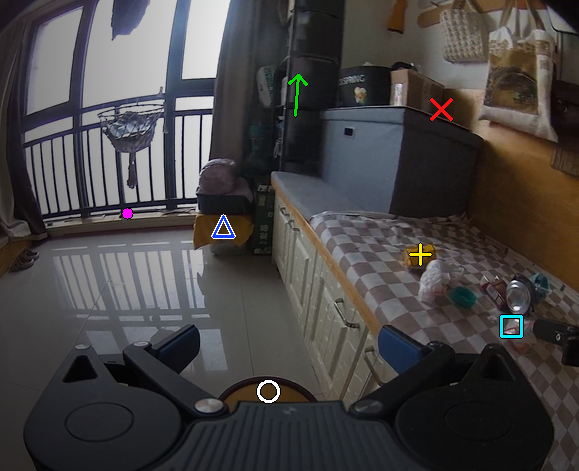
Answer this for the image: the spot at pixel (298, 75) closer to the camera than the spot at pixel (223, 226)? Yes
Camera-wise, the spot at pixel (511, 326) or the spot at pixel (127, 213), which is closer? The spot at pixel (511, 326)
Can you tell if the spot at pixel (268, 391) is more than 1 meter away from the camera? No
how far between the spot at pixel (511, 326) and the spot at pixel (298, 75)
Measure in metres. About 1.4 meters
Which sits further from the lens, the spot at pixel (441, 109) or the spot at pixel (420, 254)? The spot at pixel (441, 109)
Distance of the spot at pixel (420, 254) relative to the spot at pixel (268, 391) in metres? About 0.5 meters
